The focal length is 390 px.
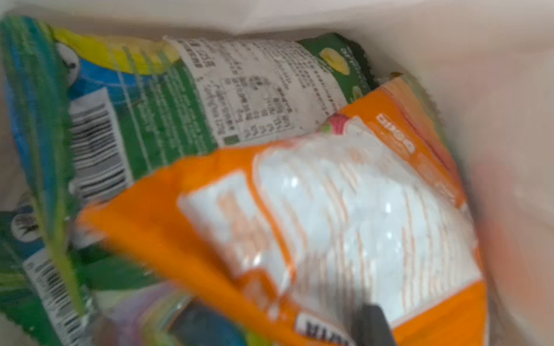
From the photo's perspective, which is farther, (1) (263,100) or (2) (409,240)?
(1) (263,100)

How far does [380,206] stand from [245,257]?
3.8 centimetres

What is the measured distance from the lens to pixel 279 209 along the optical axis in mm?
83

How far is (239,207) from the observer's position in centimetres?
8.0

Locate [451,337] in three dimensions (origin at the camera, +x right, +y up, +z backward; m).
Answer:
(0.048, -0.042, -0.110)

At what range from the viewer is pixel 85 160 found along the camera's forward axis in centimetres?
11.5

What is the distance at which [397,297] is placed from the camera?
101 mm

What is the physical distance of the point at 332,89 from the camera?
0.142 m

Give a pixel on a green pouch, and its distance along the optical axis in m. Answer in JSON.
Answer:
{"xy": [158, 111], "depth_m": 0.117}

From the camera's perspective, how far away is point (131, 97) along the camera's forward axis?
0.383 feet

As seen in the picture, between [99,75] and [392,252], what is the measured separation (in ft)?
0.299

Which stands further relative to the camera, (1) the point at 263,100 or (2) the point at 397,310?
(1) the point at 263,100

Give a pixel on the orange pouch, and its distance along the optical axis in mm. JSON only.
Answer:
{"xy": [328, 216], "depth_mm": 89}

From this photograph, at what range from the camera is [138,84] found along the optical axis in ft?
0.387

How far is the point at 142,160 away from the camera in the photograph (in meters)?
0.113

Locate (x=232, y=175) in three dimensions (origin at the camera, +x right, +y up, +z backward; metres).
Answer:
(-0.008, 0.000, -0.081)

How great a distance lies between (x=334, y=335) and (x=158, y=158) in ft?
0.206

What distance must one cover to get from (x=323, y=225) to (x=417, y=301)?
0.123ft
